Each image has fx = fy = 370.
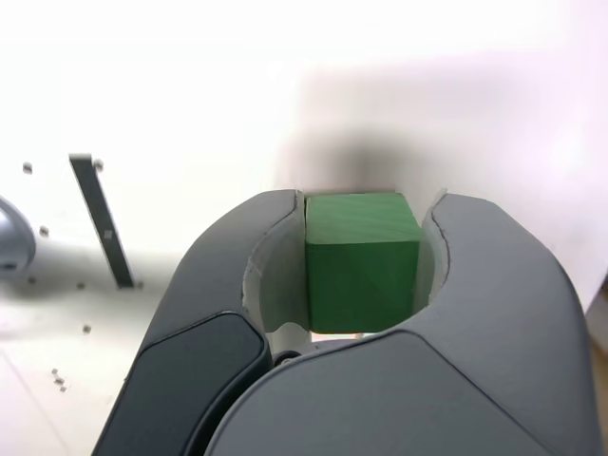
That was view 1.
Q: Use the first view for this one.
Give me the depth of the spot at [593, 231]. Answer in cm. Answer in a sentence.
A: The picture puts the spot at [593, 231] at a depth of 35.6 centimeters.
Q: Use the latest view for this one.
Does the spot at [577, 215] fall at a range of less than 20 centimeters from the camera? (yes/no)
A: no
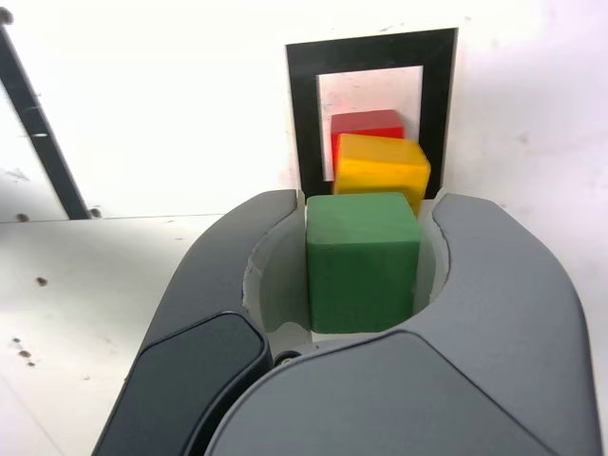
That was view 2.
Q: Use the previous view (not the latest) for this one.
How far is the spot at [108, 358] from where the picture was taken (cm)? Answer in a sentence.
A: The distance from the camera to the spot at [108, 358] is 45.7 centimeters.
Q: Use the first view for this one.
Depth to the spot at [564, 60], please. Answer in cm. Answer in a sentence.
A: In camera coordinates, the spot at [564, 60] has a depth of 27.6 centimeters.
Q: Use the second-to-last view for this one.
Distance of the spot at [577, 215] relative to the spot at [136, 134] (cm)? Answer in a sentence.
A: Going straight from the spot at [136, 134] to the spot at [577, 215] covers 40.6 centimeters.
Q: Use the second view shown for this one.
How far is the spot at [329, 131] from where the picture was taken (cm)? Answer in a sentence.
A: The picture puts the spot at [329, 131] at a depth of 24.2 centimeters.
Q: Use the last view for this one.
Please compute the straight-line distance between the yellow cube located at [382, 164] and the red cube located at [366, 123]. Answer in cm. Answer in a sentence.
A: Measured in 3D, the distance from the yellow cube located at [382, 164] to the red cube located at [366, 123] is 5.6 centimeters.
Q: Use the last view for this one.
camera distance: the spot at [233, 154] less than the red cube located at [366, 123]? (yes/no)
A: no
